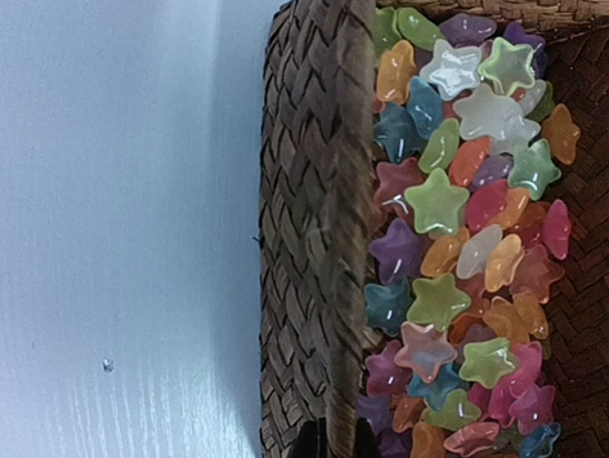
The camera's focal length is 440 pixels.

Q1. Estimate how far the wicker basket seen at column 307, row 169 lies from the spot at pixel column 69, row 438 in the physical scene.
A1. ~12.2 cm

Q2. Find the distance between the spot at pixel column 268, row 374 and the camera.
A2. ~13.2 cm

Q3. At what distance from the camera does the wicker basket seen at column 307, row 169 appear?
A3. ~9.2 cm

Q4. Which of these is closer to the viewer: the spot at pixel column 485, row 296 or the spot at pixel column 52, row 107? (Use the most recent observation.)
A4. The spot at pixel column 52, row 107

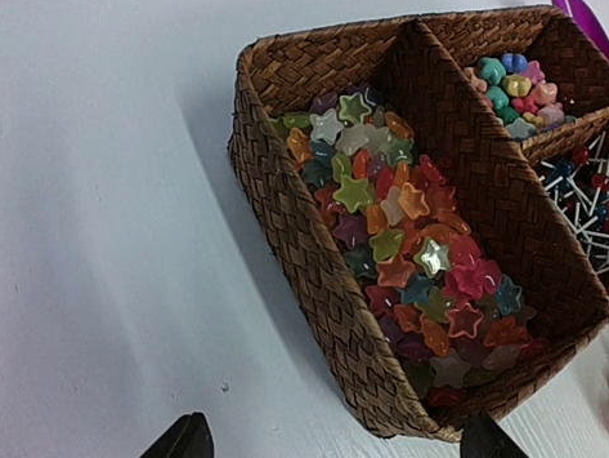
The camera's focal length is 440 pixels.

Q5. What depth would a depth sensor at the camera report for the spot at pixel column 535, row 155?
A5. ~22.6 cm

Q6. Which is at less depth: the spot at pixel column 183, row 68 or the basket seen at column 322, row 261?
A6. The basket seen at column 322, row 261

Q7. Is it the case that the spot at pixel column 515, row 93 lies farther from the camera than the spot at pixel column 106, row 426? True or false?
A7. True

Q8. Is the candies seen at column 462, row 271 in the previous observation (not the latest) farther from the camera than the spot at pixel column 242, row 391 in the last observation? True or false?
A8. False

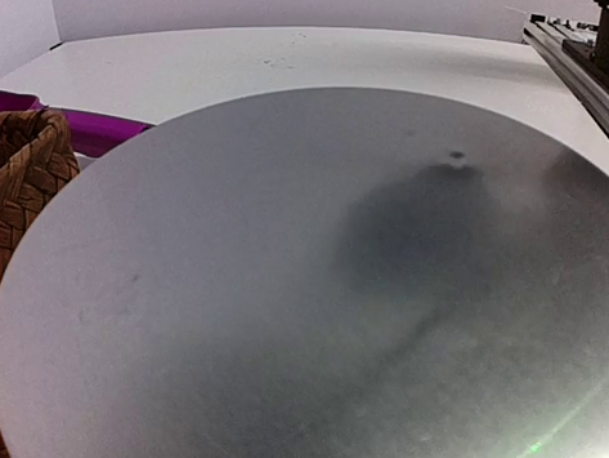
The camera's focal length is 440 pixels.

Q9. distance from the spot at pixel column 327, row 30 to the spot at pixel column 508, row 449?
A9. ~54.5 cm

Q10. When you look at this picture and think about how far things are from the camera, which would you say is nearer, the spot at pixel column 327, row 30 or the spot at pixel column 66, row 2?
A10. The spot at pixel column 327, row 30

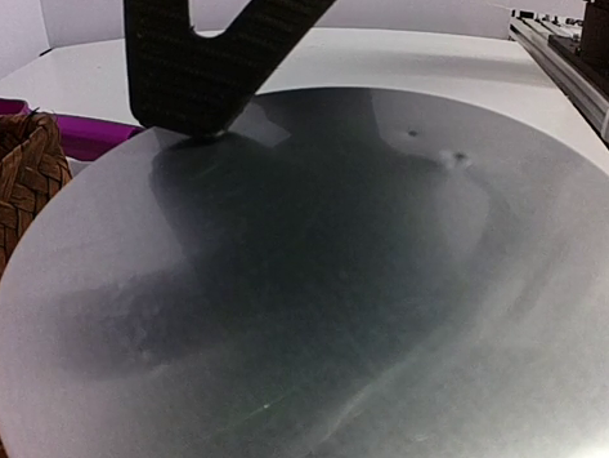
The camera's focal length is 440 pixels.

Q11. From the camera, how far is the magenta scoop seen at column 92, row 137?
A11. ~24.2 cm

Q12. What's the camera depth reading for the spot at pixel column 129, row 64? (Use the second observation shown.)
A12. ~26.5 cm

